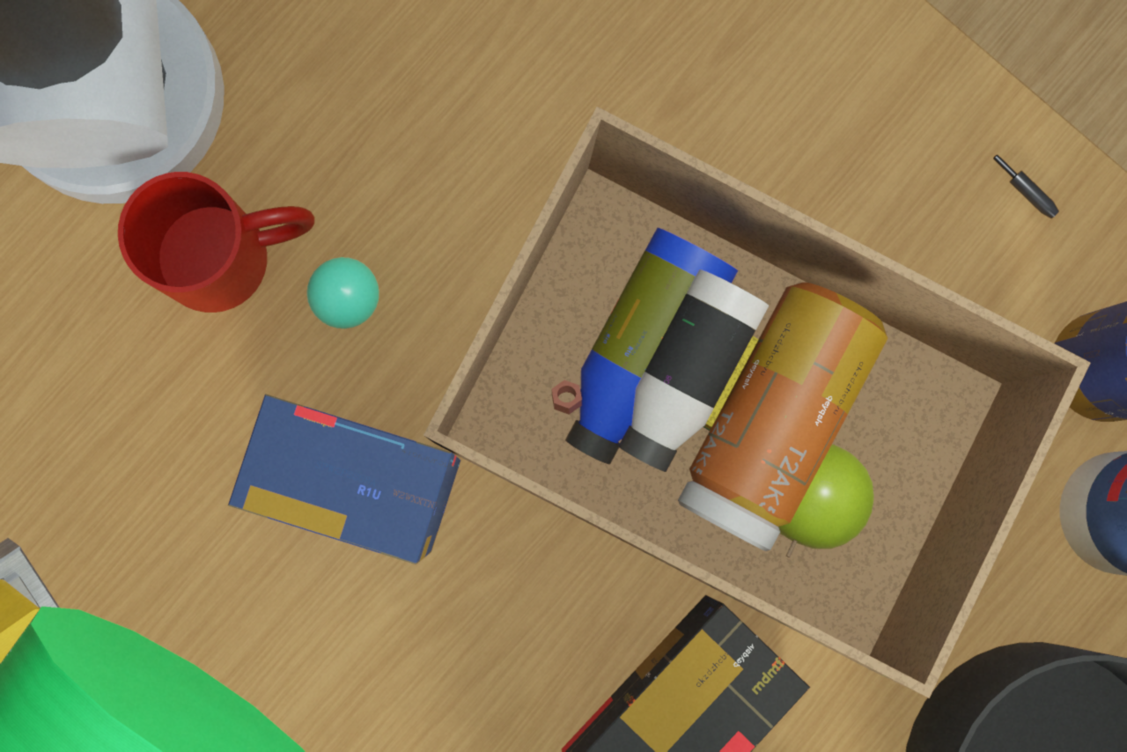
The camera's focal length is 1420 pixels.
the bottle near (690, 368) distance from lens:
757 mm
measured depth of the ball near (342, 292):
828 mm
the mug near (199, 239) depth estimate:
866 mm
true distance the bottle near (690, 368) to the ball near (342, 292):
214 mm
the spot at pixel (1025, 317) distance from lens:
888 mm
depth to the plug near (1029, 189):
884 mm
